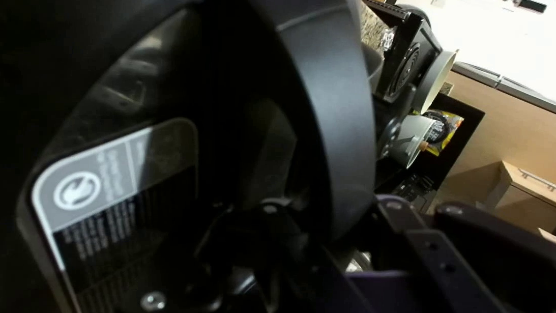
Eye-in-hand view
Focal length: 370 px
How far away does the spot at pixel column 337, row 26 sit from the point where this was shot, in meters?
0.094 meters.
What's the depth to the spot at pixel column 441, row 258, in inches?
3.7 inches.
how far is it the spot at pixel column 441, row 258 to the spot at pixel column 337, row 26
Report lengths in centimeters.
6.4 centimeters.
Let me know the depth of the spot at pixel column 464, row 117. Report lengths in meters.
1.881 meters.
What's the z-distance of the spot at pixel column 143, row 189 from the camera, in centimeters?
10.8 centimeters.
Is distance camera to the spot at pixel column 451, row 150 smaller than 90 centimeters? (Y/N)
N.
